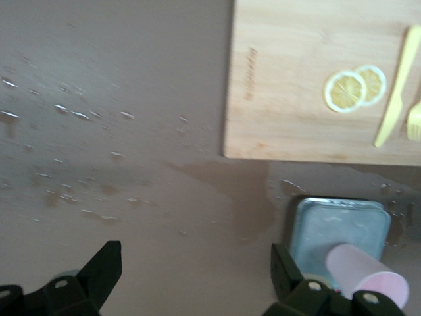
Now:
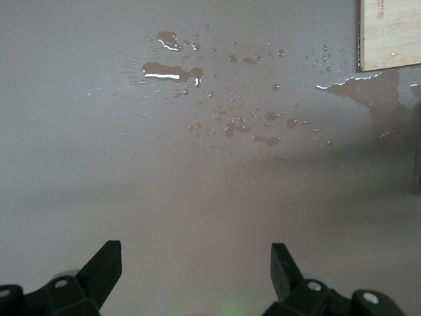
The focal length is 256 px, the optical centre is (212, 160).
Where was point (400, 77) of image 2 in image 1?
[269, 169]
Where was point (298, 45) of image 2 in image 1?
[150, 109]
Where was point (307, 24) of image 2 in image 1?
[163, 86]
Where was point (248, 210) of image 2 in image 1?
hidden
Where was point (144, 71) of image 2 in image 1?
out of view
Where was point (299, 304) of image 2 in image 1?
on the gripper
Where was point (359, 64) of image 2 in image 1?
[221, 148]
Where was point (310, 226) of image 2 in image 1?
out of view
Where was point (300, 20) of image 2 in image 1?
[154, 79]
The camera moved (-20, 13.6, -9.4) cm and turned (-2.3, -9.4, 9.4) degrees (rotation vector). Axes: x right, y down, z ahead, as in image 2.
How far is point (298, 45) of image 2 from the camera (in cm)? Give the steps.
Same point in image 1: (150, 109)
Lens distortion: small
Corrected for the turn = (150, 109) rotated by (2.3, 9.4, -9.4) degrees = (185, 107)
Disparity in x = 185 - 298 = -113 px
Pixels from centre = 185 - 212 = -27 px
Depth = (focal length × move right - pixels from centre × move ahead) / disparity = (256 × (-20) - (-27) × (-9.4)) / (-113) = (-5120 - 253.8) / (-113) = -5373.8 / (-113) = 47.6 cm
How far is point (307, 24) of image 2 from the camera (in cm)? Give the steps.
Same point in image 1: (163, 86)
Lens distortion: small
Corrected for the turn = (163, 86) rotated by (2.3, 9.4, -9.4) degrees = (193, 82)
Disparity in x = 193 - 307 = -114 px
Pixels from centre = 193 - 212 = -19 px
Depth = (focal length × move right - pixels from centre × move ahead) / disparity = (256 × (-20) - (-19) × (-9.4)) / (-114) = (-5120 - 178.6) / (-114) = -5298.6 / (-114) = 46.5 cm
